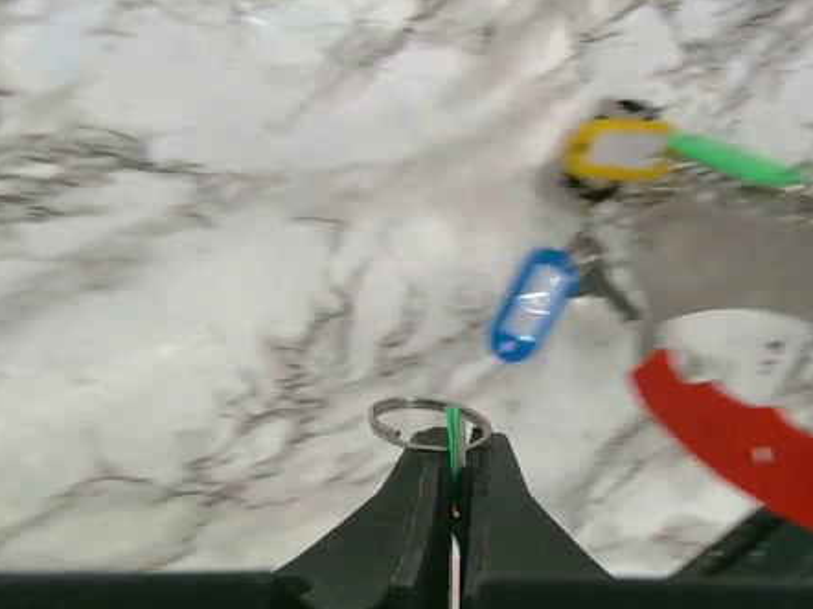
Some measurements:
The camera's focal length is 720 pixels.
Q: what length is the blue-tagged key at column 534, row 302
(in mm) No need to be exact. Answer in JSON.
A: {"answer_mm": 50}
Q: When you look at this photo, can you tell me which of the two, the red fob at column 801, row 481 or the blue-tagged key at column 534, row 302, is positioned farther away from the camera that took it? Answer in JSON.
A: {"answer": "blue-tagged key"}
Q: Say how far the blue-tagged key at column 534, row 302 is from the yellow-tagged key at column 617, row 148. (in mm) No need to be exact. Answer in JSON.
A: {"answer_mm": 66}
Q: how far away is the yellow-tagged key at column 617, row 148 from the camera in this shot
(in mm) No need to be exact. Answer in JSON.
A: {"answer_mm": 272}
